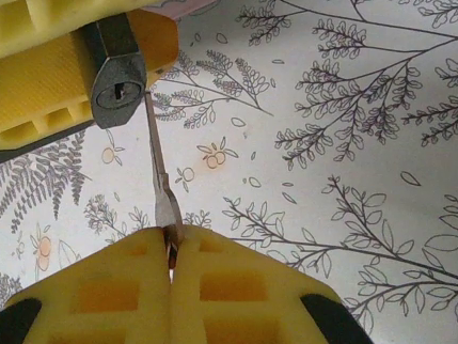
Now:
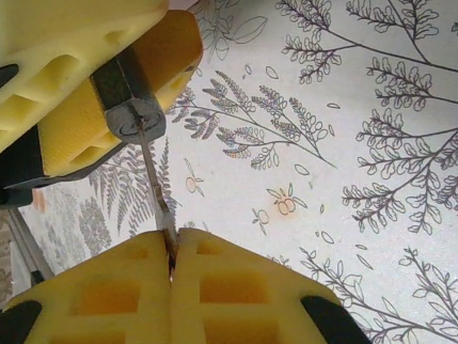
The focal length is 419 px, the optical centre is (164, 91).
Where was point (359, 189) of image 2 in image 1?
[292, 131]
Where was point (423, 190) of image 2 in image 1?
[350, 123]
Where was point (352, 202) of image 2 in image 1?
[284, 144]
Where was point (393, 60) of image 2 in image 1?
[336, 20]
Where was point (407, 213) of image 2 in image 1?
[334, 145]
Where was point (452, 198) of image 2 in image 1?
[374, 126]
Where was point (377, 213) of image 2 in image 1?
[307, 150]
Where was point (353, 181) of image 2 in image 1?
[288, 125]
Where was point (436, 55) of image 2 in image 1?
[371, 14]
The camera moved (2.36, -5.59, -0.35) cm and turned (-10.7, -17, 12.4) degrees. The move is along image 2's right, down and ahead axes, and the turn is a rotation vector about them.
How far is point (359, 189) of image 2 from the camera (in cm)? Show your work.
Same point in image 1: (292, 131)
Lens distortion: small
Corrected for the turn = (292, 131) rotated by (10.7, 17, -12.4) degrees = (445, 4)
Shift in y = 4 - 189 = -185 px
Pixels from centre = 4 - 91 = -87 px
Depth = (focal length · move down - pixels from centre · move ahead) / shift = (419 · (-5.59) - (-87) · (-0.35)) / (-185) = (-2342.21 - 30.45) / (-185) = -2372.66 / (-185) = 12.8 cm
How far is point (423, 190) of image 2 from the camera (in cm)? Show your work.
Same point in image 1: (350, 123)
Lens distortion: small
Corrected for the turn = (350, 123) rotated by (10.7, 17, -12.4) degrees = (525, -23)
Shift in y = -23 - 190 = -213 px
Pixels from centre = -23 - 91 = -114 px
Depth = (focal length · move down - pixels from centre · move ahead) / shift = (419 · (-5.59) - (-114) · (-0.35)) / (-213) = (-2342.21 - 39.9) / (-213) = -2382.11 / (-213) = 11.2 cm
